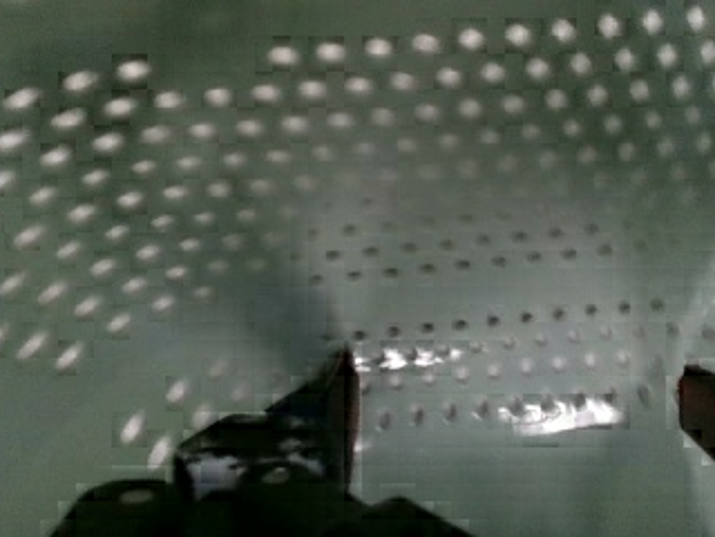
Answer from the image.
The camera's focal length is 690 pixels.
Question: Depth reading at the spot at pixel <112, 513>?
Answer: around 10cm

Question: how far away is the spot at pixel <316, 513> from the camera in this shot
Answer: around 9cm

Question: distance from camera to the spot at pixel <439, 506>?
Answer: around 19cm

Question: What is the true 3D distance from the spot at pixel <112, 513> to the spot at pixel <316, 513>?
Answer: around 3cm

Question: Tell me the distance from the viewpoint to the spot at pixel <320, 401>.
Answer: around 13cm

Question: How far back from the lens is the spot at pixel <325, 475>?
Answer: around 11cm

